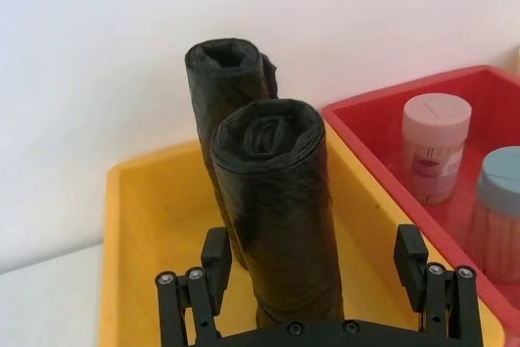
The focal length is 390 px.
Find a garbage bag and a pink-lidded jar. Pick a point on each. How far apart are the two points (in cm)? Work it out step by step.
Garbage bag: at (268, 148), depth ≈ 13.6 cm
Pink-lidded jar: at (436, 119), depth ≈ 29.4 cm
Difference in the image plane ≈ 12.3 cm
Depth difference = 29.4 - 13.6 = 15.8 cm
Distance = sqrt(difference in the image plane^2 + depth difference^2) = sqrt(12.3^2 + 15.8^2) = 20.0 cm
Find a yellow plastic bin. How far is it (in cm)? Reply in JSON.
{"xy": [162, 209], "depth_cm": 34.0}
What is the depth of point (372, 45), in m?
0.330
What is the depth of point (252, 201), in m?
0.136
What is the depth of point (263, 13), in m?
0.279
